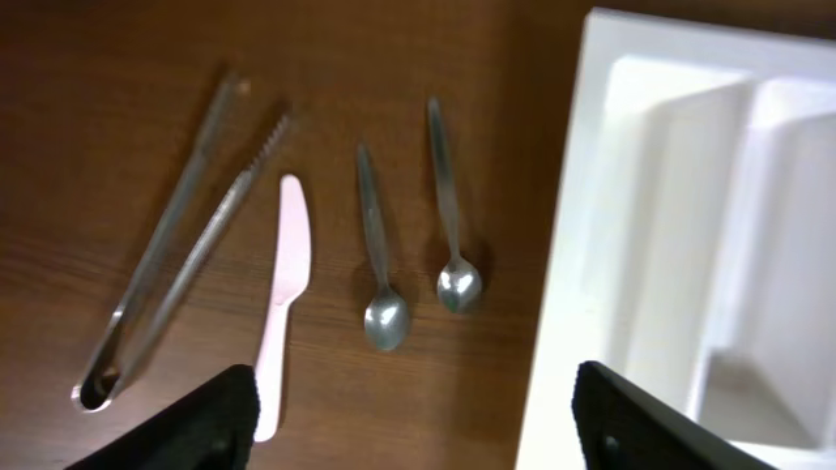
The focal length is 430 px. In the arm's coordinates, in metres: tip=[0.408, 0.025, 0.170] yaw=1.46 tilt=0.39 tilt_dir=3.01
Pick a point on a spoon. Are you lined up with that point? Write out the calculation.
Spoon: at (457, 287)
Going straight down, the gripper lands at: (416, 269)
Error right in the image ≈ 0.026 m
Error up in the image ≈ -0.011 m
Image right, in the arm's axes = (cos(yaw), sin(yaw)) = (cos(1.46), sin(1.46)) = (0.111, 0.994)
Image up, in the arm's axes = (-sin(yaw), cos(yaw)) = (-0.994, 0.111)
Move = error right × image right + error up × image up = 0.026 × (0.111, 0.994) + (-0.011) × (-0.994, 0.111) = (0.014, 0.025) m
New position = tip + move = (0.408, 0.025) + (0.014, 0.025) = (0.422, 0.050) m
Length of the move = √(0.014² + 0.025²) = 0.029 m
Lined up (within 0.02 m)? 0.029 ≥ 0.02, so no
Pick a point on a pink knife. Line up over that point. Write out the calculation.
Pink knife: at (291, 269)
Going straight down, the gripper lands at: (416, 269)
Error right in the image ≈ -0.080 m
Error up in the image ≈ -0.001 m
Image right, in the arm's axes = (cos(yaw), sin(yaw)) = (cos(1.46), sin(1.46)) = (0.111, 0.994)
Image up, in the arm's axes = (-sin(yaw), cos(yaw)) = (-0.994, 0.111)
Move = error right × image right + error up × image up = -0.080 × (0.111, 0.994) + (-0.001) × (-0.994, 0.111) = (-0.008, -0.080) m
New position = tip + move = (0.408, 0.025) + (-0.008, -0.080) = (0.400, -0.055) m
Length of the move = √((-0.008)² + (-0.080)²) = 0.080 m
Lined up before moving (within 0.02 m)? 0.080 ≥ 0.02, so no
